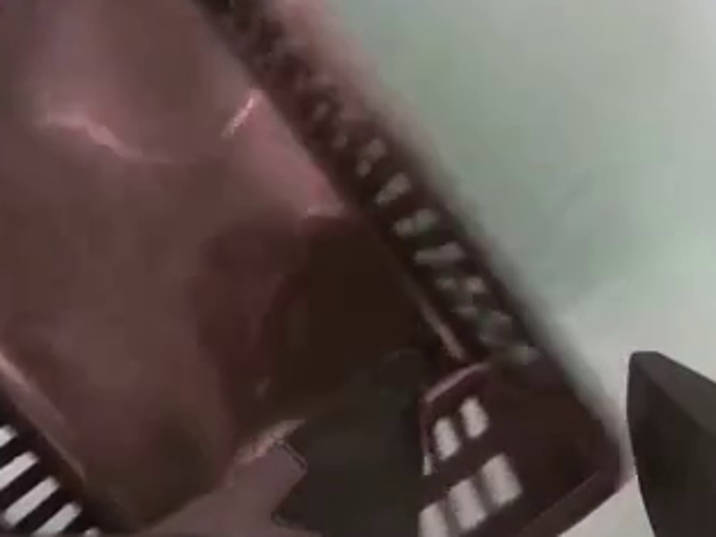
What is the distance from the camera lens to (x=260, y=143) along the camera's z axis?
157mm

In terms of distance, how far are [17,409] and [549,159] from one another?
12.4 centimetres

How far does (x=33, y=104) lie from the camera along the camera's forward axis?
0.528 feet

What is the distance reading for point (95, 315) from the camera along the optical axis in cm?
16.5

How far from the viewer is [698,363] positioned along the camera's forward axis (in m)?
0.15

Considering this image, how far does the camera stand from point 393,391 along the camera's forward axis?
3.54 inches

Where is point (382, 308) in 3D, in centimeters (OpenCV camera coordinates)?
(0.6, 0.8, 15.7)

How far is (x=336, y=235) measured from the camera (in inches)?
6.17

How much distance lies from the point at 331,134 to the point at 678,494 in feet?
0.32

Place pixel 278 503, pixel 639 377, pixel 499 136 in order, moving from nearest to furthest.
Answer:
pixel 278 503, pixel 639 377, pixel 499 136

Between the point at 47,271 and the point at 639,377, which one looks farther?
the point at 47,271

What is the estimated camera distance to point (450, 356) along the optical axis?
0.506 feet

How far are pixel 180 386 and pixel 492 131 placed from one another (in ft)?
0.28

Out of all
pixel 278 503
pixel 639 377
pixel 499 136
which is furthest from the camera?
pixel 499 136

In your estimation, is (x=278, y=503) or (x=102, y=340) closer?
(x=278, y=503)

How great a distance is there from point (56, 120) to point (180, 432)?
7.0 cm

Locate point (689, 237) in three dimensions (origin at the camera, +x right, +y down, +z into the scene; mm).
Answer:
(68, -6, 145)

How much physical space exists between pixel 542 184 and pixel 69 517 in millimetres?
121

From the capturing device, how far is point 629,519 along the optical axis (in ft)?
0.54

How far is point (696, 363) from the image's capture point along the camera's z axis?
15.3 cm

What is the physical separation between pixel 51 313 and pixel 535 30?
0.379 ft

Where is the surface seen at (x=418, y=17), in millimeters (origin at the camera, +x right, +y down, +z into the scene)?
(13, -51, 150)
